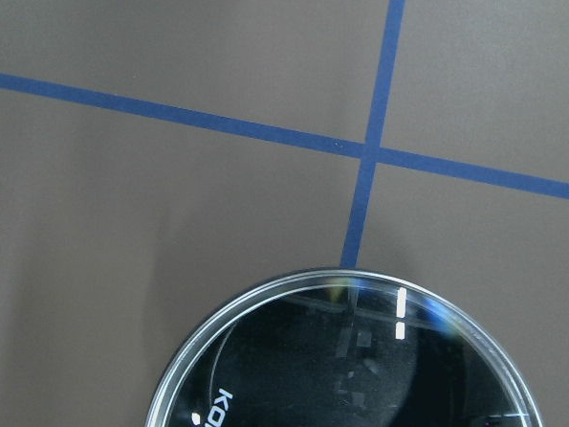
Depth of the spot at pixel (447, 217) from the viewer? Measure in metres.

0.280

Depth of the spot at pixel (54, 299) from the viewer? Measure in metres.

0.289

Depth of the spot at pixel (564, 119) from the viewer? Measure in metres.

0.280

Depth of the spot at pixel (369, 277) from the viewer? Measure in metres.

0.214

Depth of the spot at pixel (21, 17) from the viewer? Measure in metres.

0.303

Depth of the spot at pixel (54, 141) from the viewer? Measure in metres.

0.296

